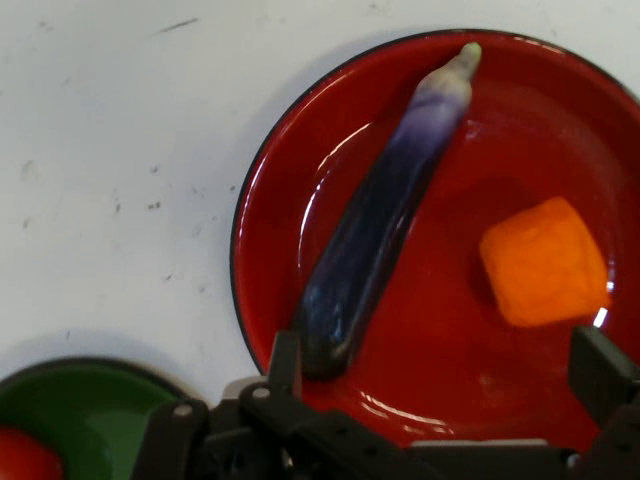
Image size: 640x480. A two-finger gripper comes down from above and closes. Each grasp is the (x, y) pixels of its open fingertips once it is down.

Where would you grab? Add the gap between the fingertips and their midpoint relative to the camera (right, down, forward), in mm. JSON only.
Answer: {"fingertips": [[466, 292], [607, 244]], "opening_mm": 73, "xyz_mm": [111, 16, 315]}

